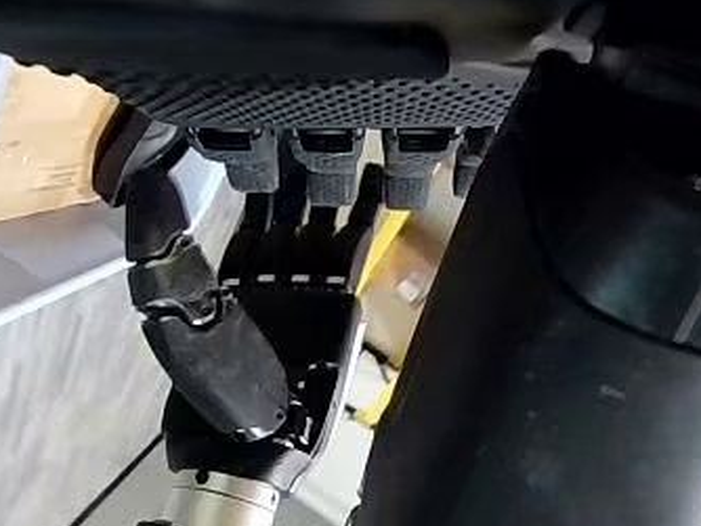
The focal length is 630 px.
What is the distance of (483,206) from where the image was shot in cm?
7.0

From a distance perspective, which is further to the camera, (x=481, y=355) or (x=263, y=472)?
(x=263, y=472)

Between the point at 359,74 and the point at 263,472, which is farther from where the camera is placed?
the point at 263,472

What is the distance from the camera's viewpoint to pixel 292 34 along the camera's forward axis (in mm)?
68

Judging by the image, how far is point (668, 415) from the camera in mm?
68

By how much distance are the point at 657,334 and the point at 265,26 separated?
0.05 meters

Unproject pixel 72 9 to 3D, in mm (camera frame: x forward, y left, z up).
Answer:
(71, 30, 28)

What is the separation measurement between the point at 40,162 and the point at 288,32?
0.62 meters

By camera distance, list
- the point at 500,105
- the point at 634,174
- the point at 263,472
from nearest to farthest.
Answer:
the point at 634,174, the point at 500,105, the point at 263,472

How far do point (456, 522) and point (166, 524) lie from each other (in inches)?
9.72

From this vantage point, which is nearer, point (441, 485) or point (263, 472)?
point (441, 485)

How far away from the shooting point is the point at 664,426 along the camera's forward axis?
0.07 m

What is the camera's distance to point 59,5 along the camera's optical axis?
0.07 m

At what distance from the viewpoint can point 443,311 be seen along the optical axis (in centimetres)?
7.8

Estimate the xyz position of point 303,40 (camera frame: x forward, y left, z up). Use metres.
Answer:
(0.068, 0.005, 0.024)

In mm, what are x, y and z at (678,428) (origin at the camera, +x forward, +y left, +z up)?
(69, -36, -18)

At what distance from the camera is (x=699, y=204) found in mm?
58

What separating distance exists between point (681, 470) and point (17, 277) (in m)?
0.56

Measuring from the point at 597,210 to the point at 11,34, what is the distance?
67 millimetres

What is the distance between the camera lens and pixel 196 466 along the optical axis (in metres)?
0.29

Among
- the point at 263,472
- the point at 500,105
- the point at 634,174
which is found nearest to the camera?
the point at 634,174

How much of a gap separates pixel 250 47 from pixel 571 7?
0.03 m

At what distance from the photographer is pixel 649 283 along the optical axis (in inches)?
2.47
